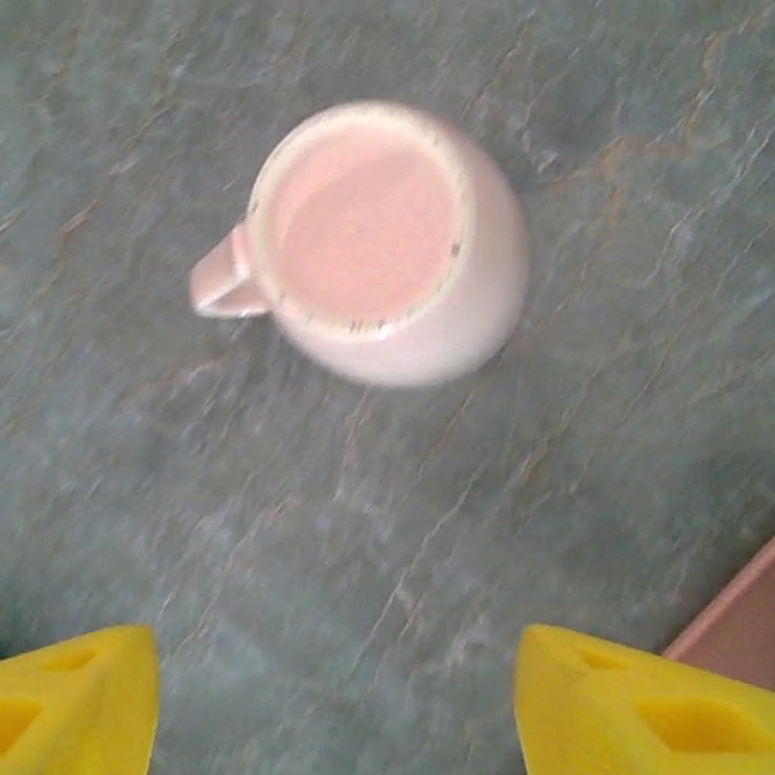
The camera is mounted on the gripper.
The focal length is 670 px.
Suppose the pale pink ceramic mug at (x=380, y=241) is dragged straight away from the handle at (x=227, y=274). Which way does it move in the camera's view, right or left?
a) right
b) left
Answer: a
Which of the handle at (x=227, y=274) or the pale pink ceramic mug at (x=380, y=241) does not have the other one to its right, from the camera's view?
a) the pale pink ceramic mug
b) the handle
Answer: a
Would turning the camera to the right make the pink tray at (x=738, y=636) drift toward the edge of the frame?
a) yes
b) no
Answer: b
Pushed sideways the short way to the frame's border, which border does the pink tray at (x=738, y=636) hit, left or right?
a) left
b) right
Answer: b
